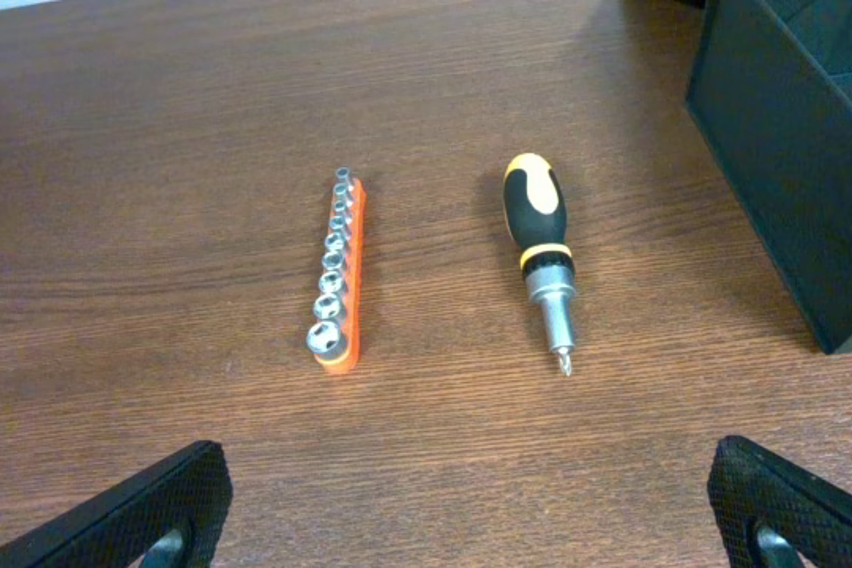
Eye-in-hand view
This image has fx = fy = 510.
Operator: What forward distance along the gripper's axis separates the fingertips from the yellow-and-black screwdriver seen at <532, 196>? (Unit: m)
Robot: Estimated 0.172 metres.
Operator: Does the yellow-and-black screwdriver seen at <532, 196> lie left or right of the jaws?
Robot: Right, that's it.
